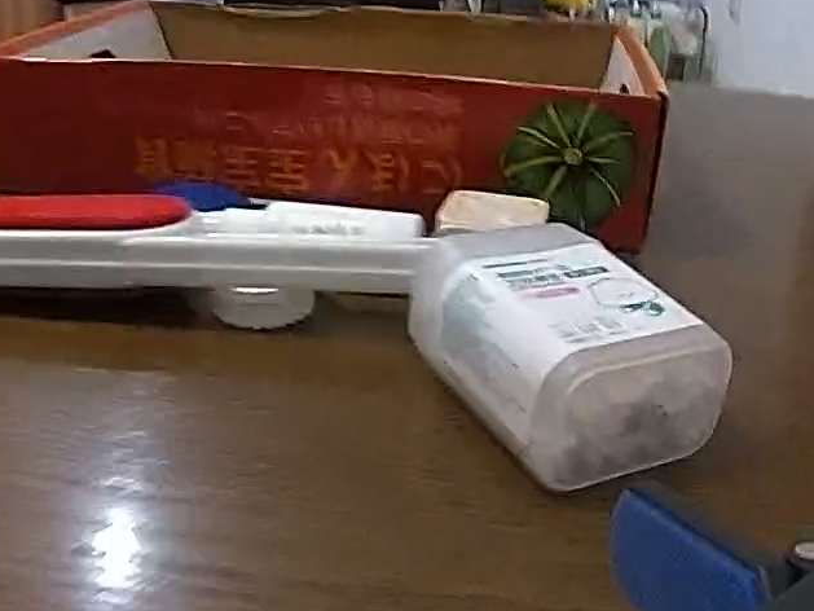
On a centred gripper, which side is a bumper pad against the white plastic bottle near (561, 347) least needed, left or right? left
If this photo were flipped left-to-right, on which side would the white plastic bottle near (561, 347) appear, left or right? left
